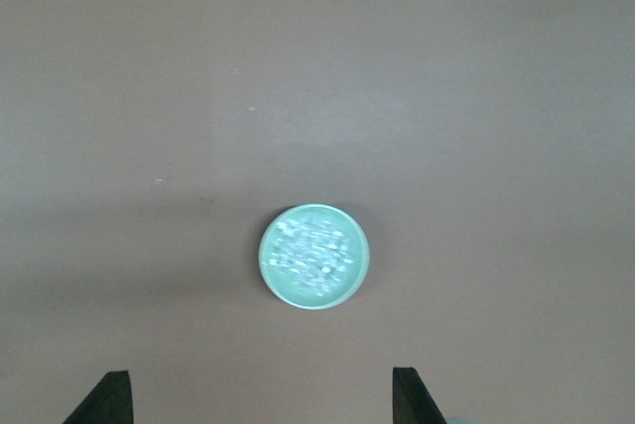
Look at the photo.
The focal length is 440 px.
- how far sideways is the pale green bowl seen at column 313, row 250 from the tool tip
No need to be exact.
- 4 cm to the right
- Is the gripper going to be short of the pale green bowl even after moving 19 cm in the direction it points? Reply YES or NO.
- YES
